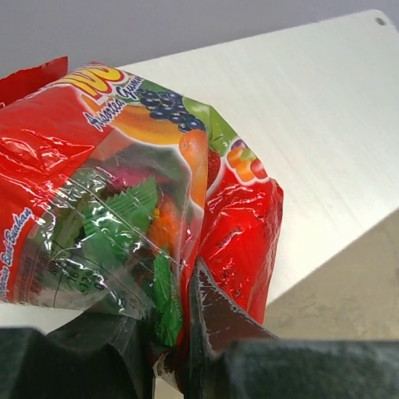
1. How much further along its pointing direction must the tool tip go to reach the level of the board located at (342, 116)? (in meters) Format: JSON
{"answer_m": 0.194}
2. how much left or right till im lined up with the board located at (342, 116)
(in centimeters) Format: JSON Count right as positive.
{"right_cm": 14.3}
